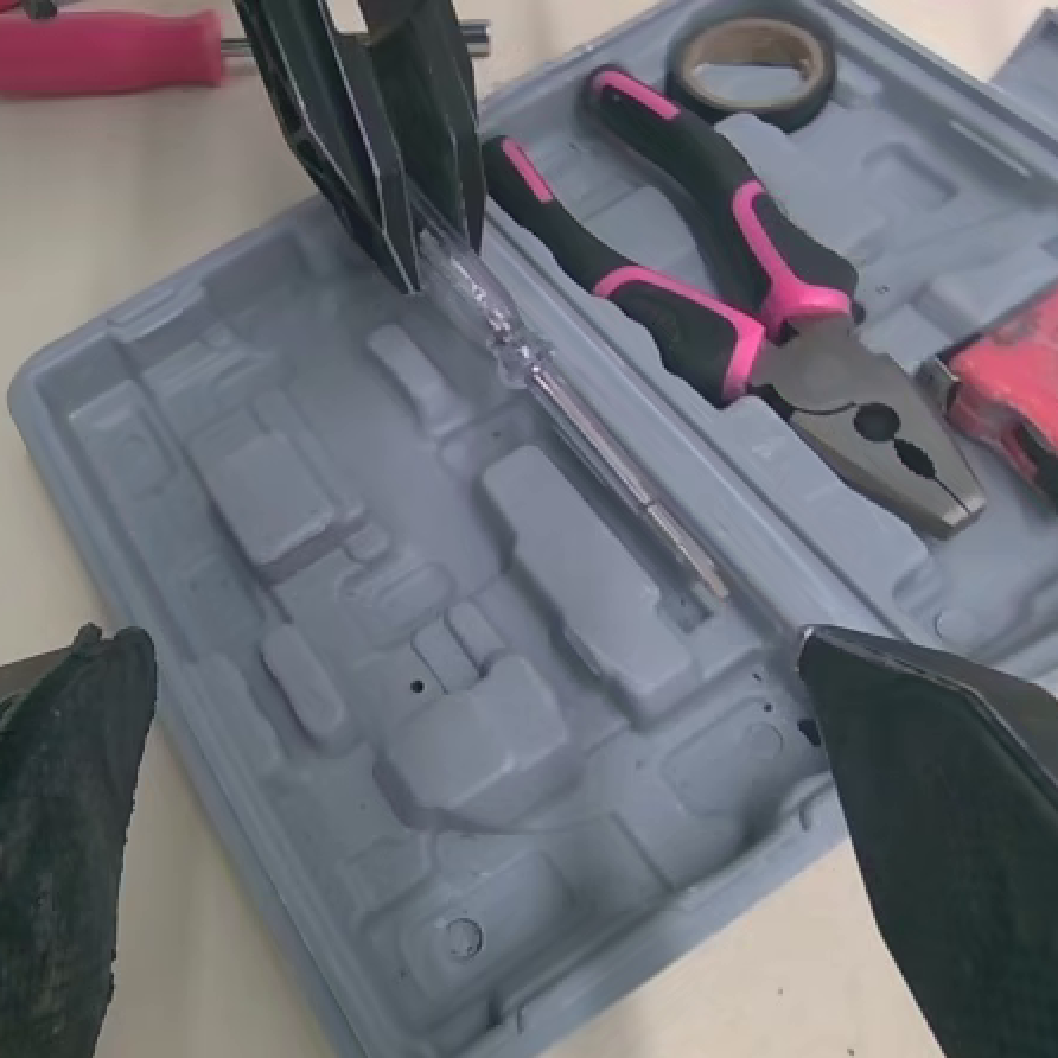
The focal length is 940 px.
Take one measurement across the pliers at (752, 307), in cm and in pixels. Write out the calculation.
Physical size ≈ 4.6 cm
Endpoints: (682, 378), (818, 242)
Size in pixels = sqrt((818 - 682)^2 + (378 - 242)^2) = 192 px
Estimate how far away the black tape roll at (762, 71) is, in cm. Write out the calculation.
Physical size ≈ 4.3 cm
Endpoints: (671, 60), (833, 80)
Size in pixels = sqrt((833 - 671)^2 + (80 - 60)^2) = 163 px
Distance from the camera = focal length * physical size / size in pixels = 940 * 4.3 / 163 = 24.8 cm
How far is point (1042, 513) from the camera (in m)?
0.19
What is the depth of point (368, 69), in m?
0.18
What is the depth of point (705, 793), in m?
0.18
